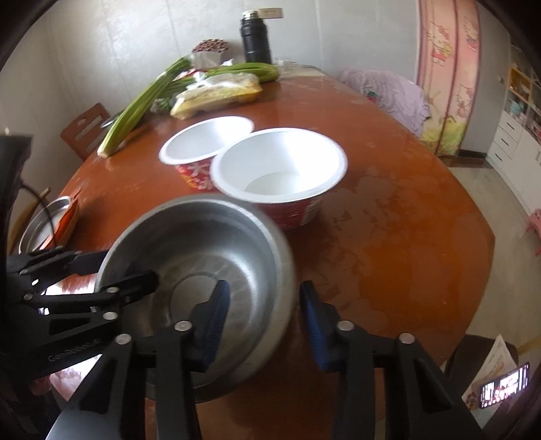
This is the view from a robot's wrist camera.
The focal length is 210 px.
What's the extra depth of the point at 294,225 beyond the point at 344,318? 46 mm
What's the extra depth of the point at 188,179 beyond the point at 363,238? 46 mm
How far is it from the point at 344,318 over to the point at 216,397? 97 mm
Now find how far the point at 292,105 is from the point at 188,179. 300 mm
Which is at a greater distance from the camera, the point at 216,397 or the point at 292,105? the point at 292,105
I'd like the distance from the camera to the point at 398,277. 140 mm
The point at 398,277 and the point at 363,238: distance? 45 mm
